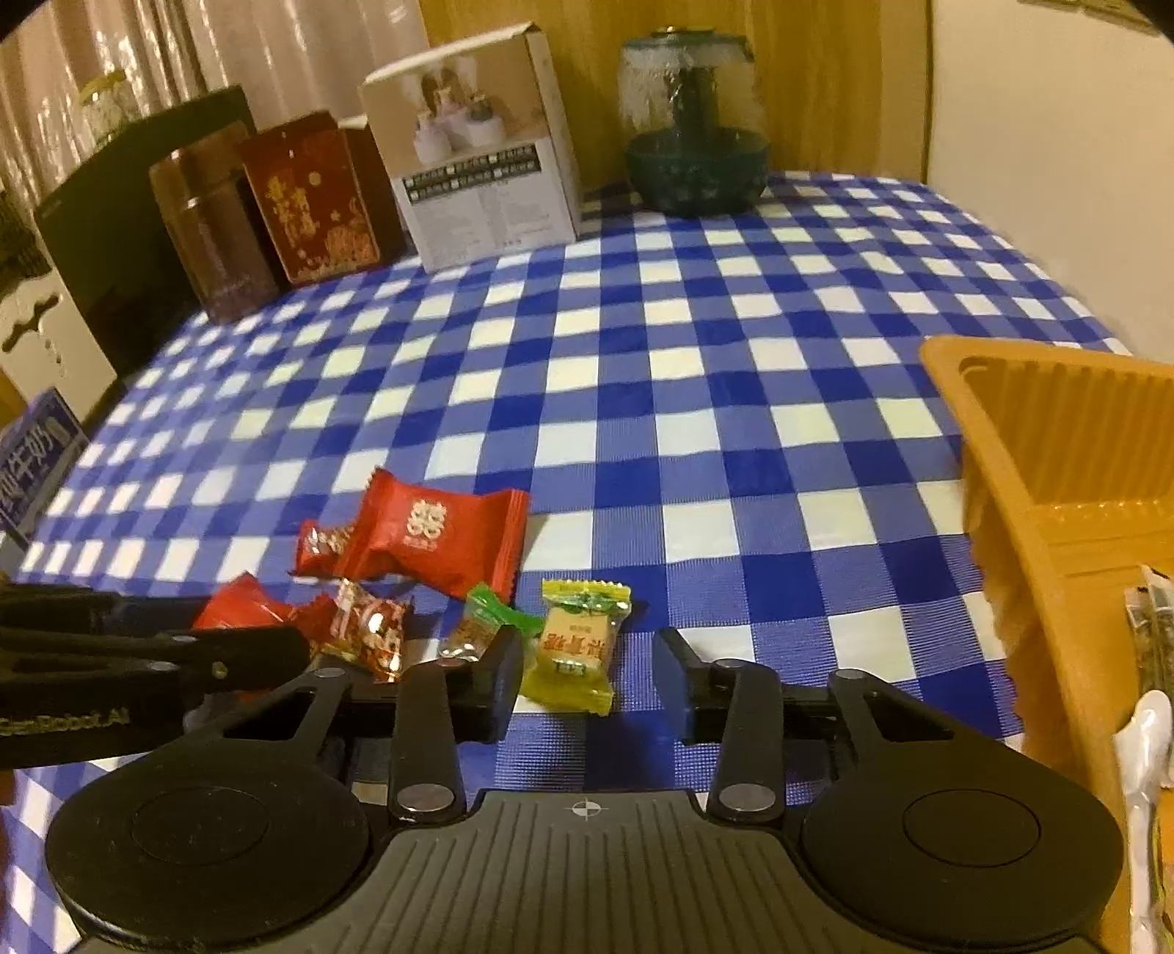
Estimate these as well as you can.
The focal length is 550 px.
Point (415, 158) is 9.8 cm above the table.
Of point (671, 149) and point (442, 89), point (442, 89) is higher.
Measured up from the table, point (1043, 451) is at 2.8 cm.
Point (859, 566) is 0.0 cm above the table.
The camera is 16.5 cm above the table.
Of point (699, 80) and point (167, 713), point (167, 713) is lower.
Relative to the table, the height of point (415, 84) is 15.7 cm.
